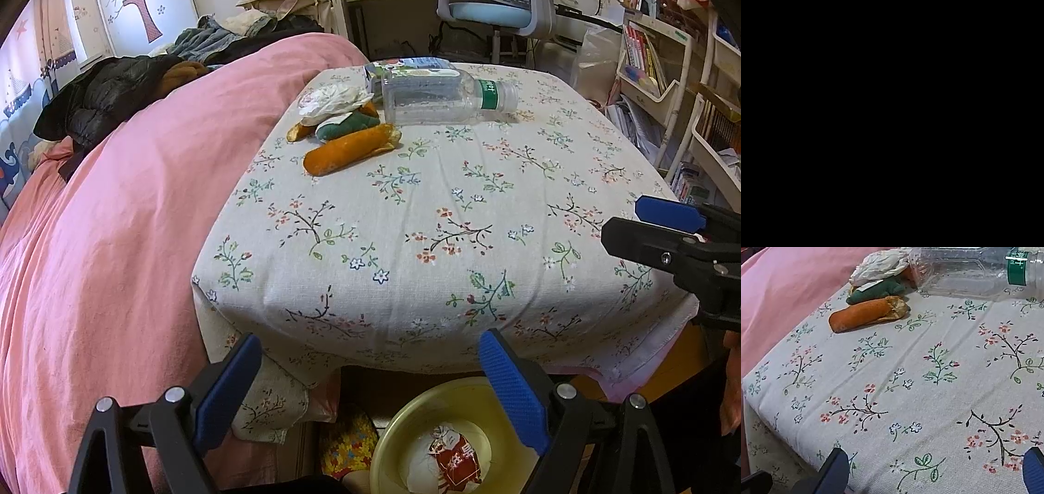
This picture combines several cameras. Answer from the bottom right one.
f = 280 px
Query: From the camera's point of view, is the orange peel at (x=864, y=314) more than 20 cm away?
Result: yes
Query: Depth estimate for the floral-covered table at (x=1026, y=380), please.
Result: approximately 18.6 cm
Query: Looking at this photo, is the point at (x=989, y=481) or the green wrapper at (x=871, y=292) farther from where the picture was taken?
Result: the green wrapper at (x=871, y=292)
